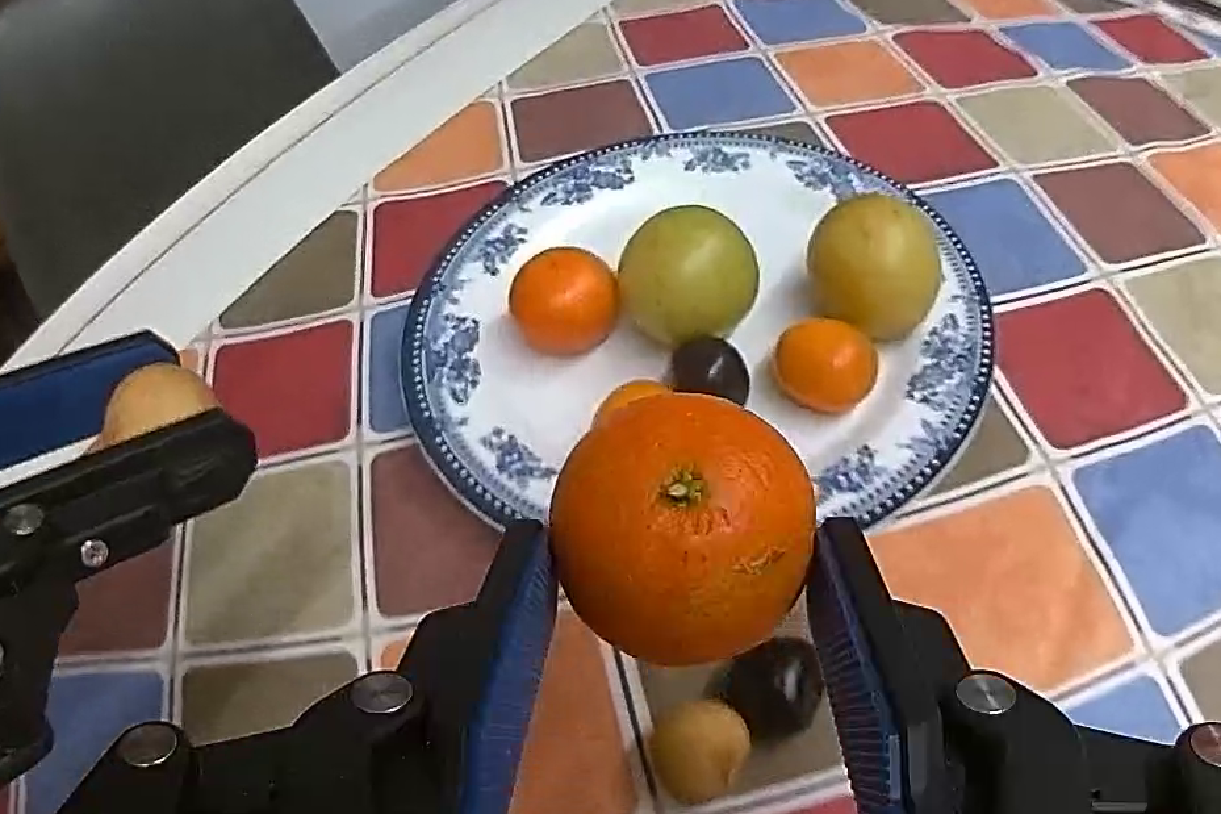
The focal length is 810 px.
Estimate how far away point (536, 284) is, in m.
0.281
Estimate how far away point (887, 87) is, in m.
0.419
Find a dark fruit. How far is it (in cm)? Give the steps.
Location: (709, 363)
Edges: (671, 357), (750, 376)
Apparent size = sqrt((750 - 671)^2 + (376 - 357)^2) = 81 px
Actual size: about 2.7 cm
Distance from the camera = focal length * actual size / apparent size = 810 * 2.7 / 81 = 27.0 cm
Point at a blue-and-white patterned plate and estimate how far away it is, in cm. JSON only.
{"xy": [497, 412], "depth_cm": 27.5}
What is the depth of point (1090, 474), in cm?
24.7
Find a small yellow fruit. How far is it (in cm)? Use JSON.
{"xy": [702, 738], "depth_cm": 18.1}
